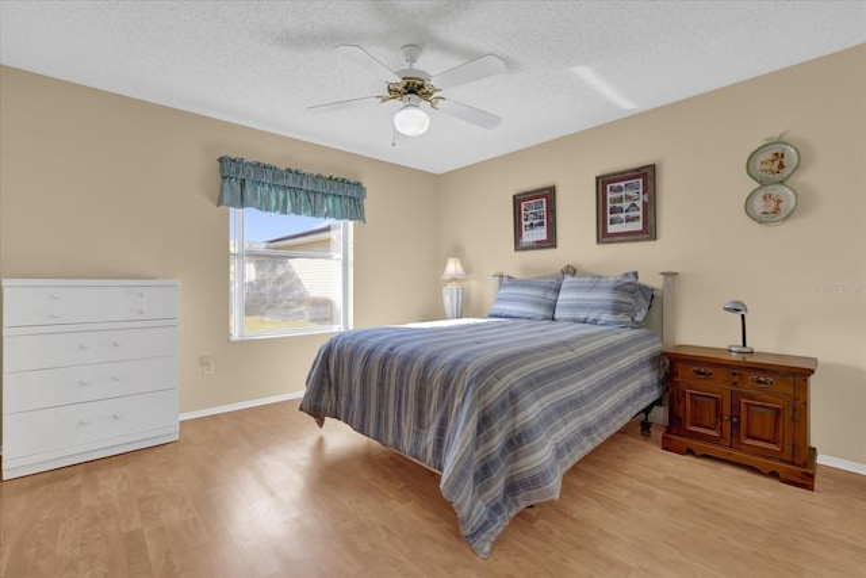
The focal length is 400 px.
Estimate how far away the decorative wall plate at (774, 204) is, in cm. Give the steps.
Edge pixels: (744, 204), (797, 204)
Real size ≈ 33.0 cm
Size in the image = 797 - 744 = 53 px
Depth = focal length * real size / size in the image = 400 * 33.0 / 53 = 249.1 cm
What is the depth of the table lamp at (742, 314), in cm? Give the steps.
Edge pixels: (733, 300), (741, 353)
Real size ≈ 32.4 cm
Size in the image = sqrt((741 - 733)^2 + (353 - 300)^2) = 54 px
Depth = focal length * real size / size in the image = 400 * 32.4 / 54 = 240.0 cm
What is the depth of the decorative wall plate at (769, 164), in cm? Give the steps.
Edge pixels: (746, 162), (800, 162)
Real size ≈ 33.9 cm
Size in the image = 800 - 746 = 54 px
Depth = focal length * real size / size in the image = 400 * 33.9 / 54 = 251.1 cm
